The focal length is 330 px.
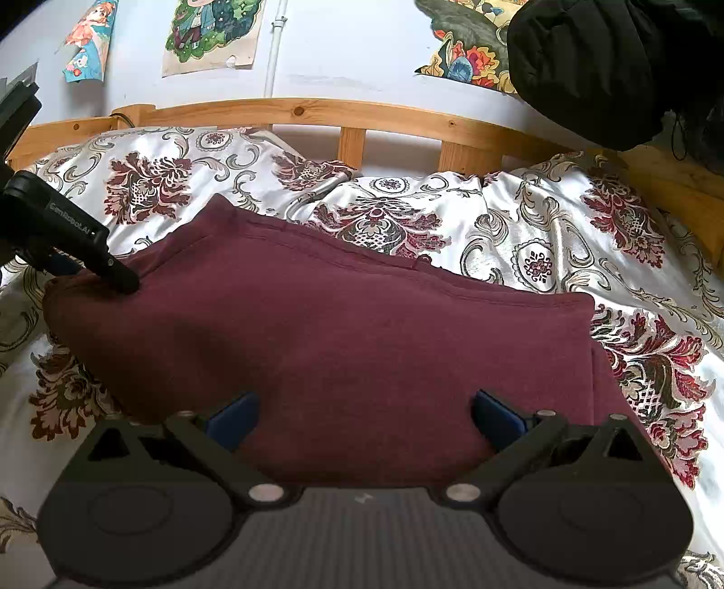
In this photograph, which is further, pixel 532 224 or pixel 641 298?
pixel 532 224

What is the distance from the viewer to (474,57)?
1.672 feet

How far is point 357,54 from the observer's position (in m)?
0.531

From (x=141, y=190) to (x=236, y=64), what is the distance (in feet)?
1.356

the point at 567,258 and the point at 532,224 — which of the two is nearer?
the point at 567,258

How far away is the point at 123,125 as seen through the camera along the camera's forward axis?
0.523 m

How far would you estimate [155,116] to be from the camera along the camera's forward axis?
0.539 m

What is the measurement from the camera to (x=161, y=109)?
1.776ft

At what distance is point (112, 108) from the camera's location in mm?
575

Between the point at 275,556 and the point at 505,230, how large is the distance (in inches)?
15.96

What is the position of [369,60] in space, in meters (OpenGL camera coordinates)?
(0.007, 0.513, -0.536)

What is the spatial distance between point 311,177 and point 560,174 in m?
0.409

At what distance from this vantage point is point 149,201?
1.237 ft

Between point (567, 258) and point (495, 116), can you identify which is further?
point (495, 116)

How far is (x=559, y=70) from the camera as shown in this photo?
0.926 feet

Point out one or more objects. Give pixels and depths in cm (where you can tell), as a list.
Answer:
- maroon garment [340, 354]
- floral bedspread [543, 236]: 35.2 cm
- black jacket [602, 68]
- wooden bed rail [317, 113]: 54.1 cm

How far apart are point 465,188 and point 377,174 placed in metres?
0.210

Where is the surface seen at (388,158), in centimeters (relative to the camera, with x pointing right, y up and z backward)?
(4.4, 29.7, -59.2)
